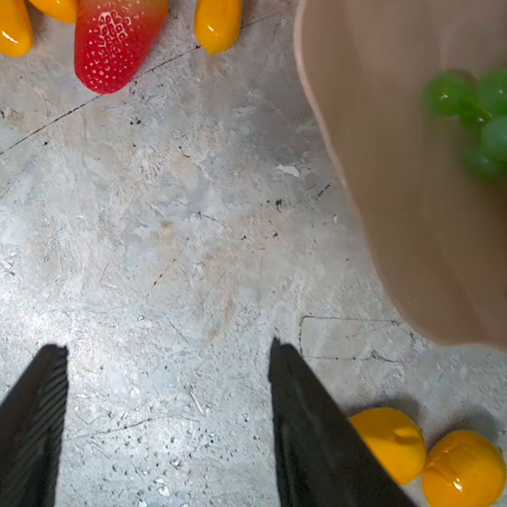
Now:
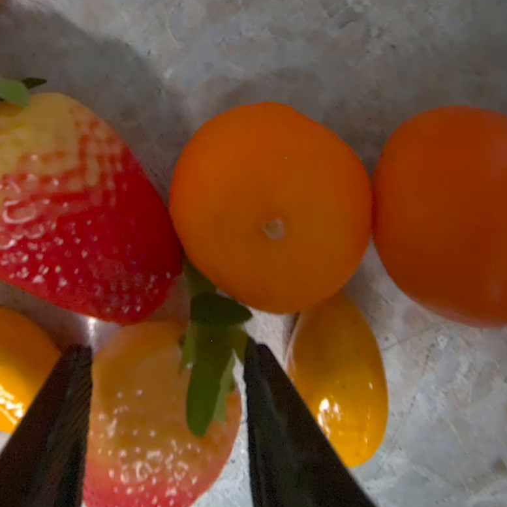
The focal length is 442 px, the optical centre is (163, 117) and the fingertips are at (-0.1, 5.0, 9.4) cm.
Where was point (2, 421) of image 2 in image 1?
[47, 6]
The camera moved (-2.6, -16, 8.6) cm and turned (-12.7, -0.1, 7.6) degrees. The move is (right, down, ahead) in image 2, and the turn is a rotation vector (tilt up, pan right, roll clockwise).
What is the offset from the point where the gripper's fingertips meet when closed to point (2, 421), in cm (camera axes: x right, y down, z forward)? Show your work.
Same point in image 1: (47, 6)
Lens distortion: small
With the camera's turn undone = (47, 6) rotated by (12.7, 0.1, -7.6) degrees = (17, -87)
Disparity in y = -87 - 421 = -508 px
Pixels from centre = -87 - 117 = -204 px
Depth = (focal length · move down - pixels from centre · move ahead) / disparity = (442 · (-16) - (-204) · 8.6) / (-508) = (-7072 - (-1754.4)) / (-508) = -5317.6 / (-508) = 10.5 cm
Right of the camera ≈ -3.9 cm
Down from the camera ≈ 6.8 cm
From the fingertips = (right, down, depth) - fingertips = (-3.9, 6.8, 10.5) - (-0.1, 5.0, 9.4) = (-3.8, 1.8, 1.1) cm
Between the fingers? no
